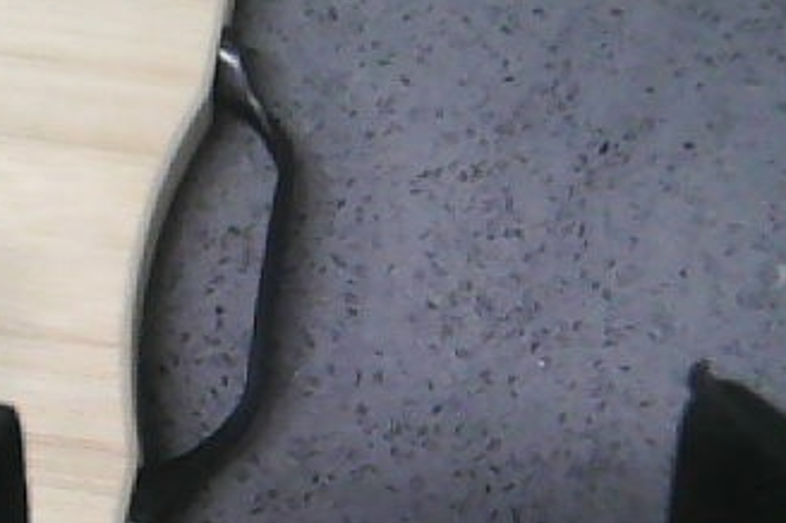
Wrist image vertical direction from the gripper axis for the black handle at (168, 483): down
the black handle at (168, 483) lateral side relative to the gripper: left
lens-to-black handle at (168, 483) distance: 0.22 metres
